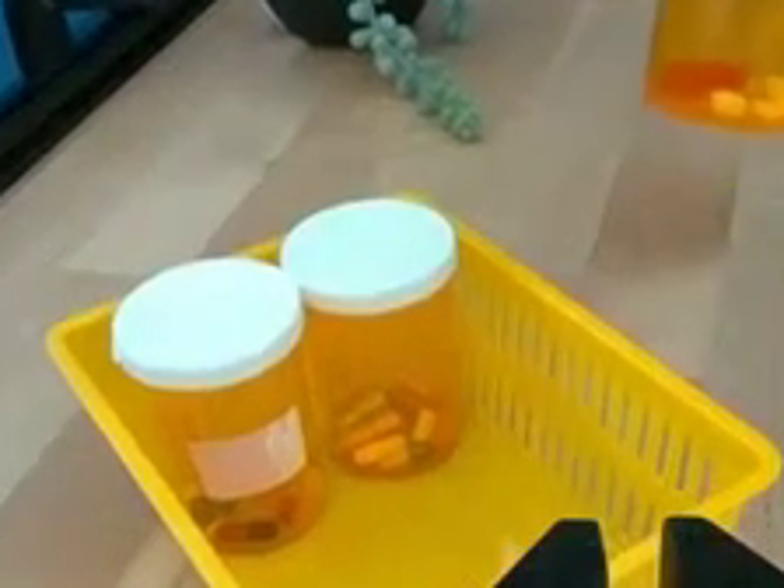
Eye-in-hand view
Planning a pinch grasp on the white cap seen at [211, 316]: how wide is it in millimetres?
Something like 45 millimetres.
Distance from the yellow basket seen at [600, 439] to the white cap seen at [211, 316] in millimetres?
Looks like 102 millimetres.
